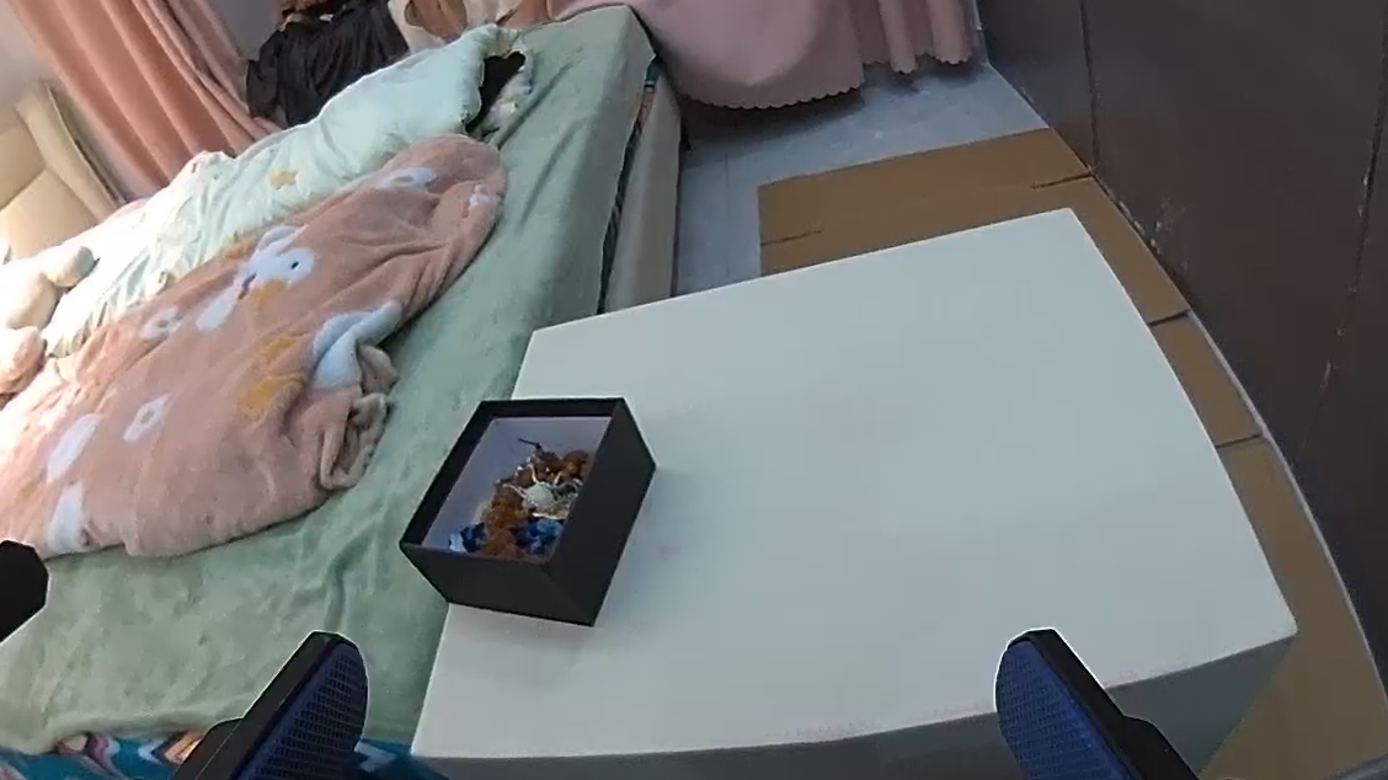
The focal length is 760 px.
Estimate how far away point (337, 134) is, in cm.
102.9
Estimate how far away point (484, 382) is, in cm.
58.9
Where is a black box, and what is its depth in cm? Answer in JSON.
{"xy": [566, 585], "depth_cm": 36.2}
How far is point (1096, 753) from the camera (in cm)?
7.5
